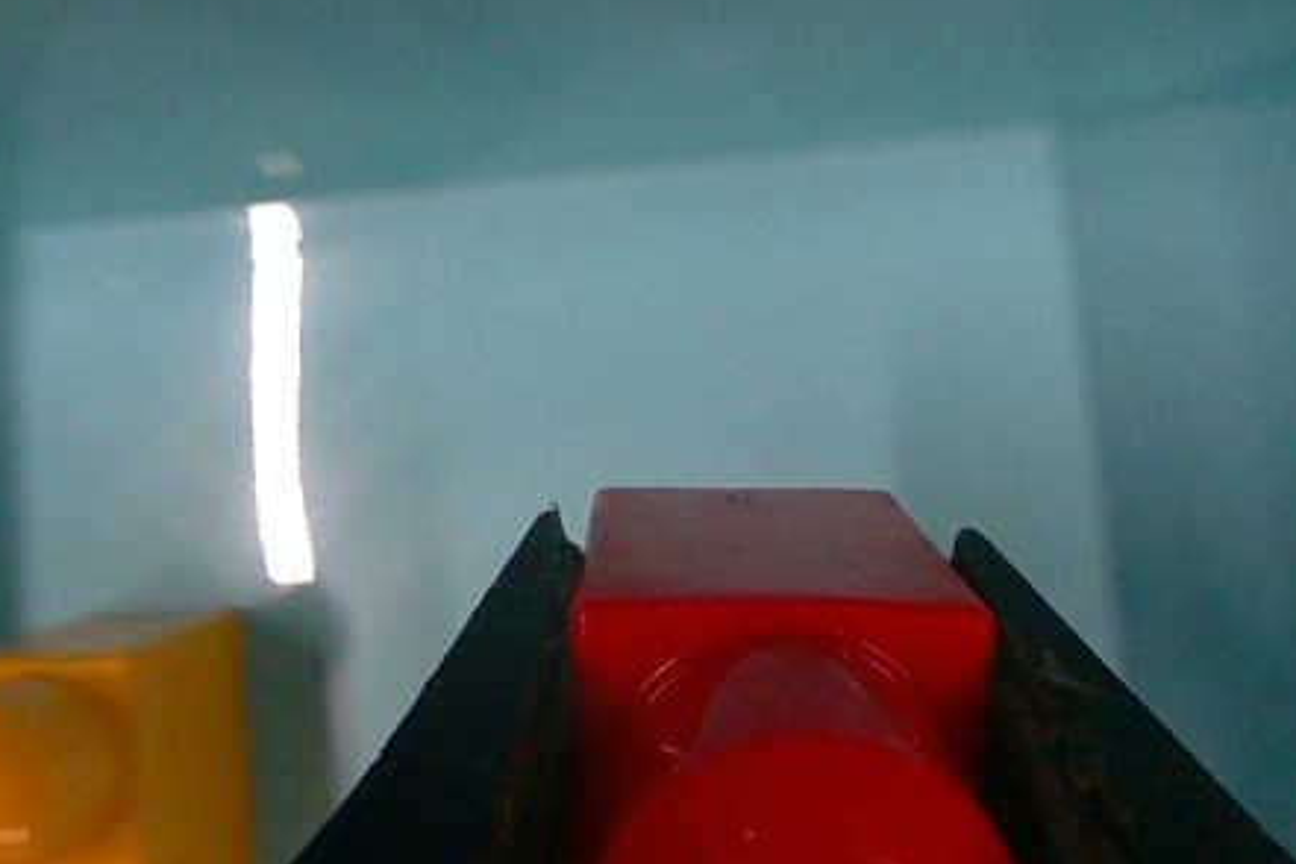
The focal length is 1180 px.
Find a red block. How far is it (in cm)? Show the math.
Pixel: (786, 653)
Edges: (580, 727), (980, 727)
Size in the image = 980 - 580 = 400 px
Physical size ≈ 2.8 cm
Depth = focal length × physical size / size in the image = 1180 × 2.8 / 400 = 8.3 cm
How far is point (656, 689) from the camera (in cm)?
8.3
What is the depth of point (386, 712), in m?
0.213
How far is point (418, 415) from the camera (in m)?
0.220
